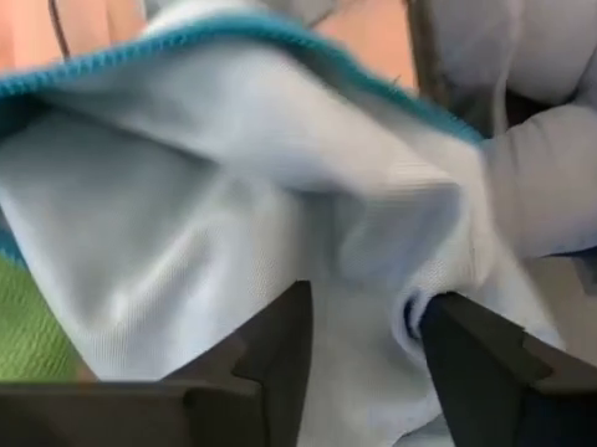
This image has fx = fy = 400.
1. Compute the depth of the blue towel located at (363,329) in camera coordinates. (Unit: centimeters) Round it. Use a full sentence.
The distance between the camera and the blue towel located at (363,329) comes out to 11 centimeters.
